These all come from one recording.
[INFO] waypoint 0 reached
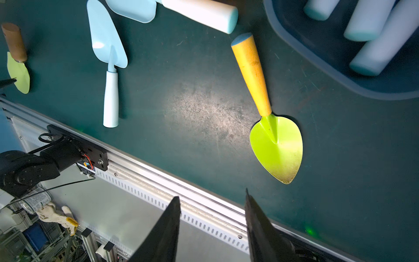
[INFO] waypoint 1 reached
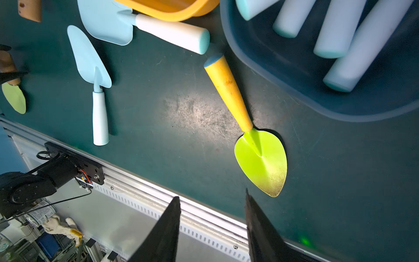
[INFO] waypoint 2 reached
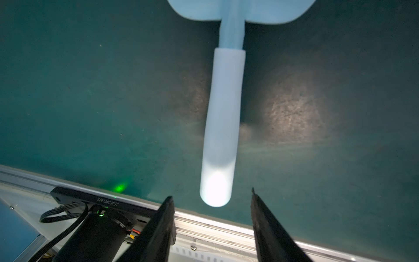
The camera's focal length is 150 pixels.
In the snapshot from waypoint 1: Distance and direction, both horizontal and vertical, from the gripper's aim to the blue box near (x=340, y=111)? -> 10.1cm right, then 4.3cm up
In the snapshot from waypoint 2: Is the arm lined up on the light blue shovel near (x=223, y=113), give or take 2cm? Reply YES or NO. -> NO
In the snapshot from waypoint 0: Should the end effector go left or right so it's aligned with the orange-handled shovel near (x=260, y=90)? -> right
